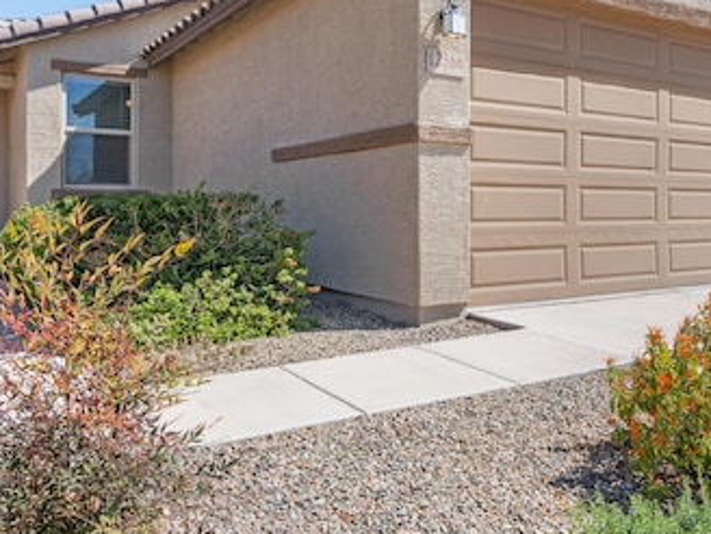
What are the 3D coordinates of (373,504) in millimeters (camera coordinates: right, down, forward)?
(82, 952, 2984)

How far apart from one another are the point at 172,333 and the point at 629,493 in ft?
12.4

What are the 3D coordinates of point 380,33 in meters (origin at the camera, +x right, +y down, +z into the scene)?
(0.24, -2.20, 6.61)

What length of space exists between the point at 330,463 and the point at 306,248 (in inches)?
170

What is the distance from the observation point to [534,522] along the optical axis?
2.87 m

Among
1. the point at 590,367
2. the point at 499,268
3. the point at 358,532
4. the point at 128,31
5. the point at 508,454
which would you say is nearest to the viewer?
the point at 358,532

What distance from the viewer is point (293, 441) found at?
144 inches

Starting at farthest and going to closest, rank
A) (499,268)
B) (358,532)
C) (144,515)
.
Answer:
(499,268), (358,532), (144,515)

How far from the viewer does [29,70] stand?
10.9 meters

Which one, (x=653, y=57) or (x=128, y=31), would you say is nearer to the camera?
(x=653, y=57)

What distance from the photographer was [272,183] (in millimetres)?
9201

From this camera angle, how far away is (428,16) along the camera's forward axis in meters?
6.04

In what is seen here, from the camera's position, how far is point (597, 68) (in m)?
7.38

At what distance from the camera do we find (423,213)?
622 cm

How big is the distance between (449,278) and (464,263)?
214mm

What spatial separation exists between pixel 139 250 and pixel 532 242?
3.76 metres

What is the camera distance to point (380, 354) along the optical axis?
5458 millimetres

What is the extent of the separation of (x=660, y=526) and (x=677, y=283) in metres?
6.76

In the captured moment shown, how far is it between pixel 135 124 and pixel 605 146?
7.95 meters

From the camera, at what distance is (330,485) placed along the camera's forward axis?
3.16 metres

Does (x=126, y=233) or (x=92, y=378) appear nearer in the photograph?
(x=92, y=378)

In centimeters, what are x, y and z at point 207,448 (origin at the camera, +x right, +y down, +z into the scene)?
(-68, 84, 348)

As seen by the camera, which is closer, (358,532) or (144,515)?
(144,515)
